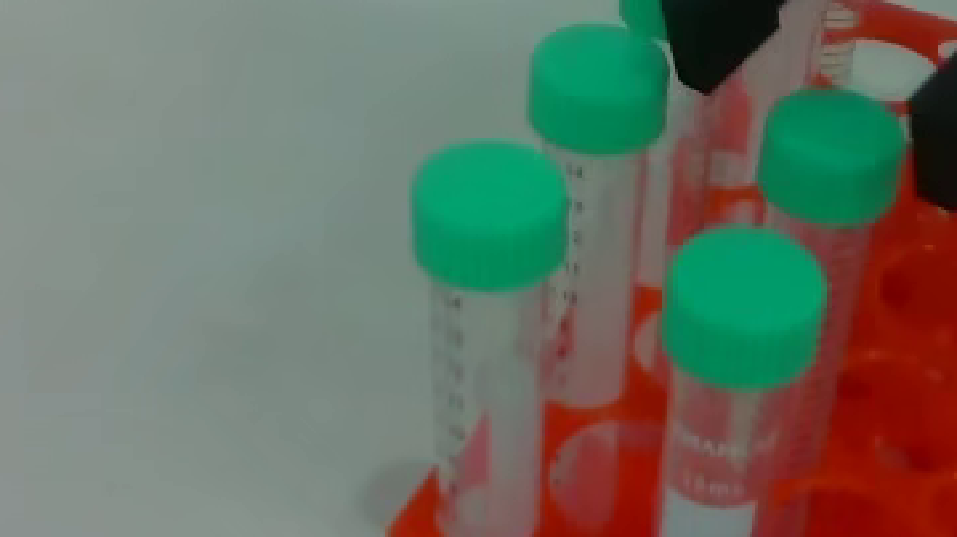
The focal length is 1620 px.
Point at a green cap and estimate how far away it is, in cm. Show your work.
Location: (743, 296)
Edges: (732, 389), (755, 228)
Size in pixels = √((755 − 732)² + (389 − 228)²) = 163 px
Real size ≈ 2.2 cm
Distance from the camera = focal length × real size / size in pixels = 1620 × 2.2 / 163 = 21.9 cm
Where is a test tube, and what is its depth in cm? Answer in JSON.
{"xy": [487, 203], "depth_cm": 21.2}
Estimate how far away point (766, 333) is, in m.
0.200
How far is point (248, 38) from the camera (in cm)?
45.0
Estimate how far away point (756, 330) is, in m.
0.200
